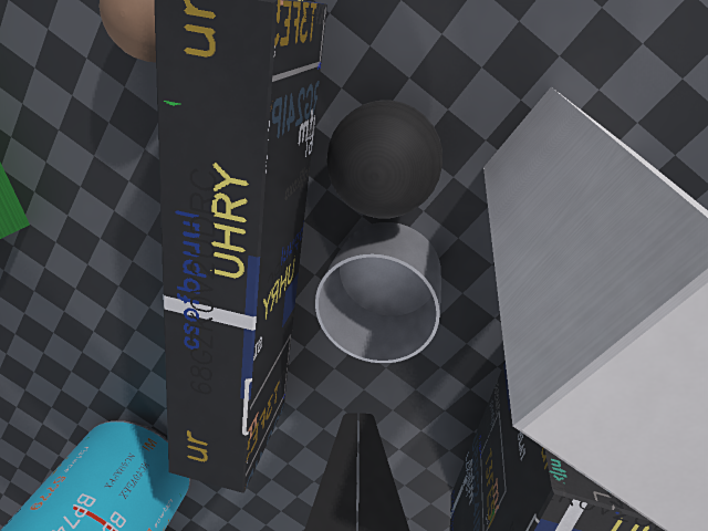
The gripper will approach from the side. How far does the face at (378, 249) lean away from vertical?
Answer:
1 deg
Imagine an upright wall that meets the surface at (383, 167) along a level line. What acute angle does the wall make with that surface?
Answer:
80 deg
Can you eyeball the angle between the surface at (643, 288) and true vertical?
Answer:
0 deg
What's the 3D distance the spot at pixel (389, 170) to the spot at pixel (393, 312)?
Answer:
8.2 cm
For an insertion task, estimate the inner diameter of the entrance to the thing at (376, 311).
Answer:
4.4 cm
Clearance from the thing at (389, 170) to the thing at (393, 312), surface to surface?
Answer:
1.0 cm
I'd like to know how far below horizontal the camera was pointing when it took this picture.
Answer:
62 deg
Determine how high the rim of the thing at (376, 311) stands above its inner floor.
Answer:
3.2 cm
